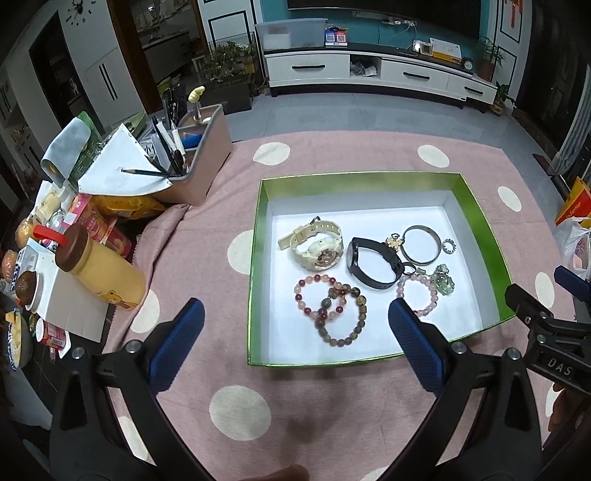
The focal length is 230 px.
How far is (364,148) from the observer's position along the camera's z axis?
15.64 inches

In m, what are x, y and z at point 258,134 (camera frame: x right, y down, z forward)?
(-0.225, -0.601, 1.264)

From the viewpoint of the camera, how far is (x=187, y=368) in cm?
21.5

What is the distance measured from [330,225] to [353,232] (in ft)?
0.121

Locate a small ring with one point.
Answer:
(449, 246)

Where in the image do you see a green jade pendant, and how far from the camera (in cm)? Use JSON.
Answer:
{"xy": [443, 281], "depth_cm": 23.5}

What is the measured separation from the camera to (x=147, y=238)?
1.000 ft

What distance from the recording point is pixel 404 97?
1.459 meters

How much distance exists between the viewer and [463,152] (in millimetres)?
381

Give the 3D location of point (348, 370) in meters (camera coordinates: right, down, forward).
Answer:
(0.056, 0.144, 0.206)

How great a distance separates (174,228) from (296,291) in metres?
0.223

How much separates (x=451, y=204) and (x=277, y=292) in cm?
28.0

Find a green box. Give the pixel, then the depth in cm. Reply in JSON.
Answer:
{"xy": [480, 229], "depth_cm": 21.6}

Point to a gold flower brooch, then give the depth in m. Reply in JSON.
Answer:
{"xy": [393, 242], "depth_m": 0.268}

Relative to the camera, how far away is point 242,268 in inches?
11.24

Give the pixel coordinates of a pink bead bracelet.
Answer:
(417,292)

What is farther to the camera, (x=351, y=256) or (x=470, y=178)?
(x=470, y=178)

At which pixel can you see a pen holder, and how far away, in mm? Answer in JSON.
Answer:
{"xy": [199, 155], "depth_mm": 324}

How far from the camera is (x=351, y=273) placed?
0.265 meters

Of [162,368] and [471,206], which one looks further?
[471,206]

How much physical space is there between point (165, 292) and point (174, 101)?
1.064 ft

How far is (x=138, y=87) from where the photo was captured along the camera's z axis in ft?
5.087

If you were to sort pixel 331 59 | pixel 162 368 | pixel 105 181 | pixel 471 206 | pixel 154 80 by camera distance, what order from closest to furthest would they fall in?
pixel 162 368 < pixel 471 206 < pixel 105 181 < pixel 331 59 < pixel 154 80
